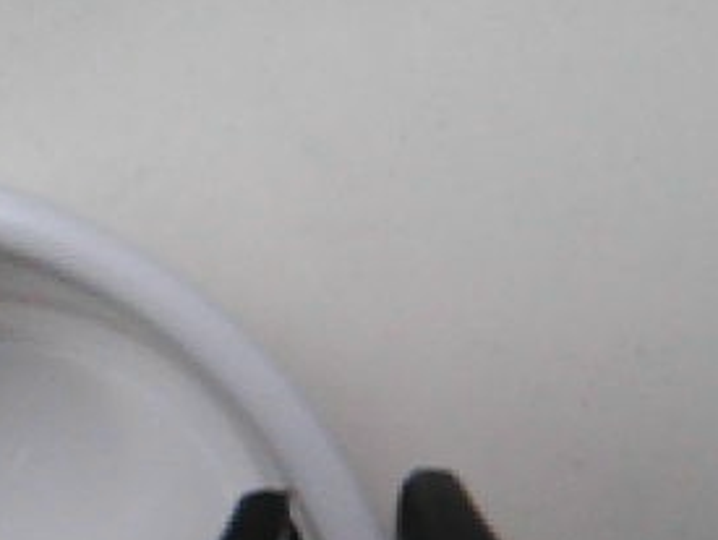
(1) Work out how far the spot at (x=134, y=343) is from the camera's viewpoint. [cm]
Solution: 17.1 cm
(2) Work out how far the spot at (x=317, y=48) is from the camera's viewpoint. [cm]
Solution: 19.4 cm
(3) Work out how far the spot at (x=1, y=463) is from the camera's viewpoint. [cm]
Solution: 17.3 cm
(4) Work out how far the spot at (x=314, y=267) is from the camera's viewpoint. [cm]
Solution: 19.1 cm
(5) Work out how far the spot at (x=220, y=189) is from the camera's viewpoint. [cm]
Solution: 19.0 cm
(6) Work out how far the spot at (x=565, y=246) is from the camera's viewpoint. [cm]
Solution: 19.7 cm
